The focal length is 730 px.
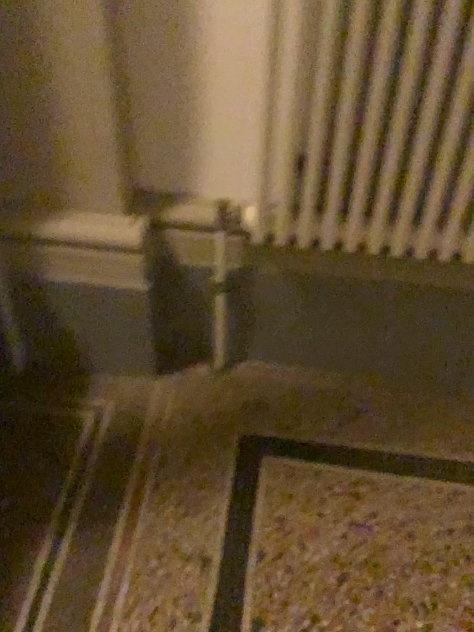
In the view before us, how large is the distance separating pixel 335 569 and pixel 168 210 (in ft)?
2.62

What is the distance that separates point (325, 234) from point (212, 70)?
0.38m

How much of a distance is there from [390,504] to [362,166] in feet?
2.29

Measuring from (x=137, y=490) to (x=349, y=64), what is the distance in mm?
930

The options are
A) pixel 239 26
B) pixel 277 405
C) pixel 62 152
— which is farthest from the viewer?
pixel 277 405

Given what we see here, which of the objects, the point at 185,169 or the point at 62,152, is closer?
the point at 62,152

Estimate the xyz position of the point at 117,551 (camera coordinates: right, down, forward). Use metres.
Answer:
(-0.23, 0.46, 1.43)

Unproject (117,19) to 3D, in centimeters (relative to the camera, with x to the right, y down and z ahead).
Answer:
(-22, -54, 133)

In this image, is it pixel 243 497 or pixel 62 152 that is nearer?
pixel 62 152

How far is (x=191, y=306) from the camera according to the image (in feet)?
5.66

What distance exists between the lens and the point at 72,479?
1541 mm

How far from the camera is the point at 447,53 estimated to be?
1207mm

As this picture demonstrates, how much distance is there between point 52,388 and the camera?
1714 millimetres

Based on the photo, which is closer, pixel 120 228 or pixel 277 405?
pixel 120 228

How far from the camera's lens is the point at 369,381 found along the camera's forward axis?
5.75ft

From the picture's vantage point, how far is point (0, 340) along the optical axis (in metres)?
1.62

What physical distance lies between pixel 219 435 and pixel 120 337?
318mm

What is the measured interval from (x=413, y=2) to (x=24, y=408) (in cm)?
116

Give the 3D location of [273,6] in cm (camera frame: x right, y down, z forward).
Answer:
(6, -54, 127)

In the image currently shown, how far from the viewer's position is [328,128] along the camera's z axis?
132cm

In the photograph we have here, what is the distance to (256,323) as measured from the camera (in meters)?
1.74

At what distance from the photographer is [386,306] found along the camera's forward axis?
165 centimetres

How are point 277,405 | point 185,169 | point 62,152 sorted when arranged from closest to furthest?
point 62,152 < point 185,169 < point 277,405
